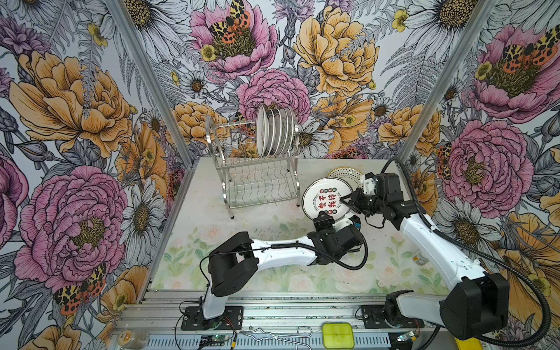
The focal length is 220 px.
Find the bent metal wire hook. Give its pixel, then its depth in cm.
(258, 334), 72.7 cm
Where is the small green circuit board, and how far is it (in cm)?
(211, 338), 72.0 cm
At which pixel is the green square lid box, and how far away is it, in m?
(336, 336), 0.705 m
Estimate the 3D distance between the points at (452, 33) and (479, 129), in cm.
36.7
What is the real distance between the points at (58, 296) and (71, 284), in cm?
3.5
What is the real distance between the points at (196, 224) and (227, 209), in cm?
17.2
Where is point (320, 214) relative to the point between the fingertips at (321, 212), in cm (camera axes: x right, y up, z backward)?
-0.8, -0.5, 1.8
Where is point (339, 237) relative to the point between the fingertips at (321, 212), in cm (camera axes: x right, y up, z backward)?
1.6, -4.2, 20.4
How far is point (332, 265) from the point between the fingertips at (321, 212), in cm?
23.0
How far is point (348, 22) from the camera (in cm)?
78.3
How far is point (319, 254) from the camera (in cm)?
57.0
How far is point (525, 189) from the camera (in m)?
0.627
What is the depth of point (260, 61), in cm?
87.9
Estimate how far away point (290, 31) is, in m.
0.802
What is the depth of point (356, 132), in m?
1.146
